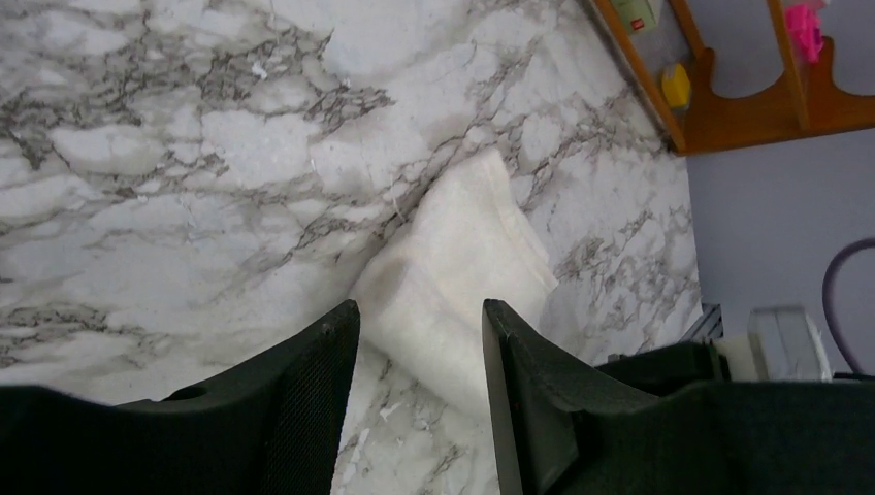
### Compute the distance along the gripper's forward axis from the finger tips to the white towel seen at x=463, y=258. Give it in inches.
4.9

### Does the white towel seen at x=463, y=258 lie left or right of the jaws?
right

